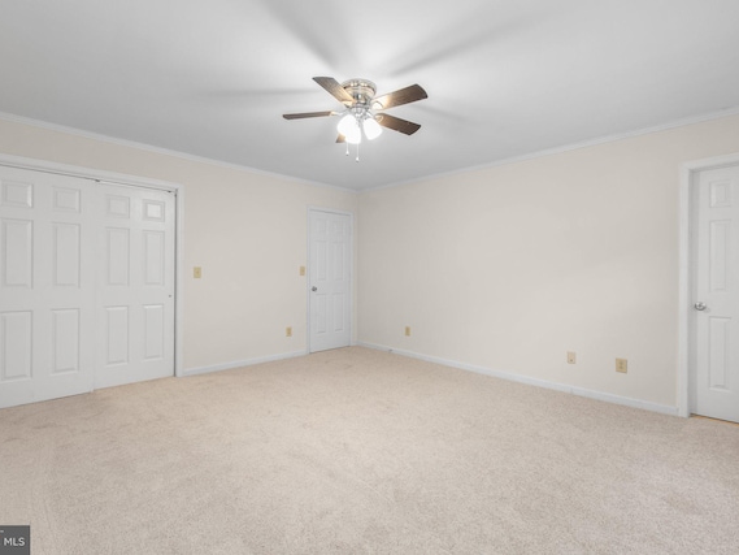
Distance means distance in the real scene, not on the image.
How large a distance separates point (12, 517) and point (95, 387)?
2036 millimetres

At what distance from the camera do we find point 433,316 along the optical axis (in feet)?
16.3

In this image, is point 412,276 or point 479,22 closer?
point 479,22

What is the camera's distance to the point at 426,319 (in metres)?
5.04

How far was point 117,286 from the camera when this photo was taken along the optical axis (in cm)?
370

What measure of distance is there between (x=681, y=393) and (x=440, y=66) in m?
3.20

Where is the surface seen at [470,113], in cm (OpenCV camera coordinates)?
(79, -129, 303)

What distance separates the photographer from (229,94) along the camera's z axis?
2.66 meters

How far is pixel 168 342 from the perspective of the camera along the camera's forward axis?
13.3ft

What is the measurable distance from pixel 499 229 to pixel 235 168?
3.15 m

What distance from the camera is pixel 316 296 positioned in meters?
5.41

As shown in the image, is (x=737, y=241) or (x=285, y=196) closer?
(x=737, y=241)

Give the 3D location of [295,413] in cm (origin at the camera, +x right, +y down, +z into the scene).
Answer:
(-62, 113, 313)

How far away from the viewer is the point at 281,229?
4.96 m

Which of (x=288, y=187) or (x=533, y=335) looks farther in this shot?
(x=288, y=187)

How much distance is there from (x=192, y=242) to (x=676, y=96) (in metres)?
4.45

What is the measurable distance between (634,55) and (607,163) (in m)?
1.52

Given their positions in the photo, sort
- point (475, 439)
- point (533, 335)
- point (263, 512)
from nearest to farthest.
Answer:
1. point (263, 512)
2. point (475, 439)
3. point (533, 335)

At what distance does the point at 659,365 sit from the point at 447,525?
2641mm

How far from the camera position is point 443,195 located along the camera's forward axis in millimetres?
4846

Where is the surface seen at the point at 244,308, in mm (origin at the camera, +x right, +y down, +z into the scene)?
(-1540, 383, 4629)

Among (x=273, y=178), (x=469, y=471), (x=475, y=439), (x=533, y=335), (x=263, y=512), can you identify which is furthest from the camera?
(x=273, y=178)

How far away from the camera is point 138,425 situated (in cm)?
281
